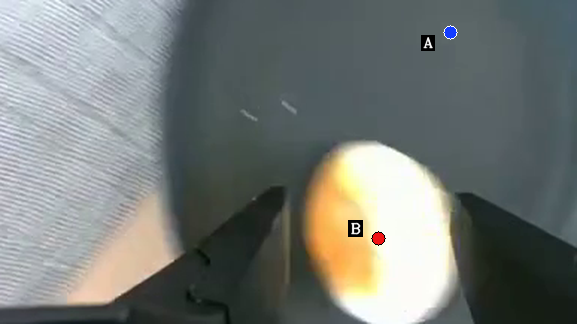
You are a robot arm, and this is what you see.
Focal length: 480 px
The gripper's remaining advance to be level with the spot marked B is 2.2 cm.
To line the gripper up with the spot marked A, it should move 3.4 cm right and 2.7 cm up.
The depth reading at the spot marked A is 18.2 cm.
